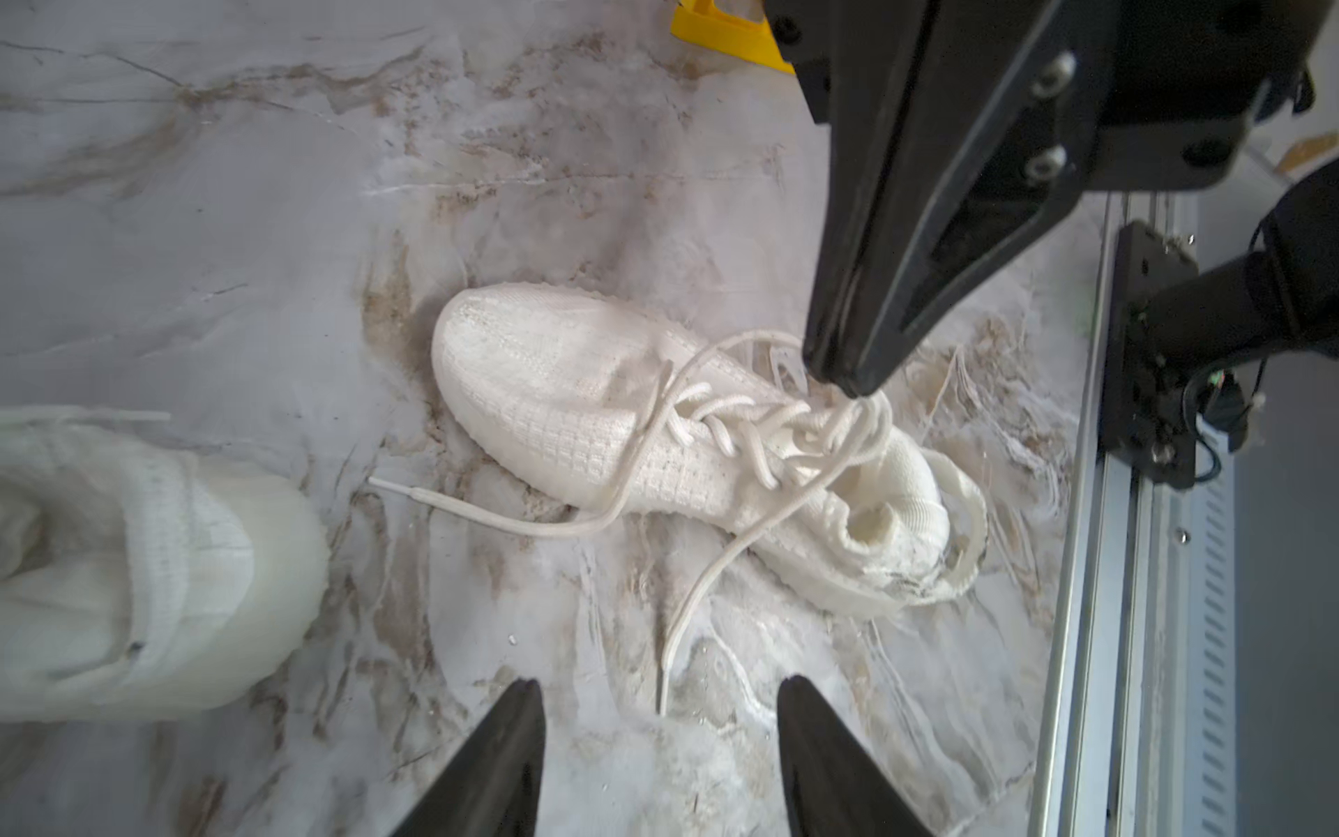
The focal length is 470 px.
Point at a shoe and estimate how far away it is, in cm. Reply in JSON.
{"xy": [602, 402], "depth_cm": 19.3}
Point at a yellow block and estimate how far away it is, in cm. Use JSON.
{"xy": [704, 30], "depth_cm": 29.7}
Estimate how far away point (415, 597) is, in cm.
18.4
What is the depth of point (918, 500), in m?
0.18
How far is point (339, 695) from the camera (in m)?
0.17
